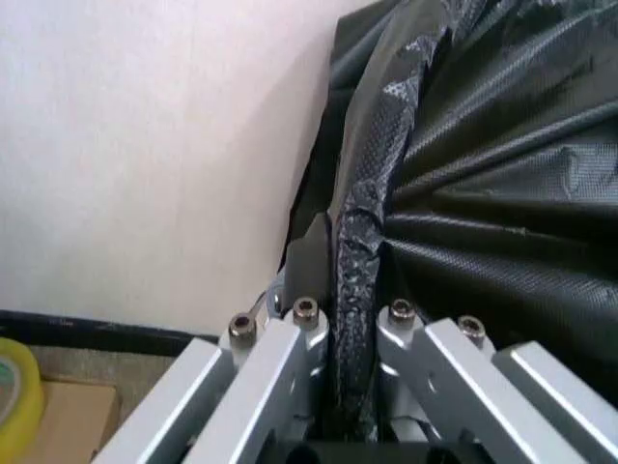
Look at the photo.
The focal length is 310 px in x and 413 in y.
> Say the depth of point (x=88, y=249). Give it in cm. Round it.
44 cm.
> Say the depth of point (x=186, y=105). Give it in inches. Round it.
14 in.
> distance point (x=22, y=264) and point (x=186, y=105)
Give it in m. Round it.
0.31 m.
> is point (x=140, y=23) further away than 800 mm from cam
No.
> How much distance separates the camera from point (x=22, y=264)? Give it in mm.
438 mm.
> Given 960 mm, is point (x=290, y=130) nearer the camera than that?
Yes.
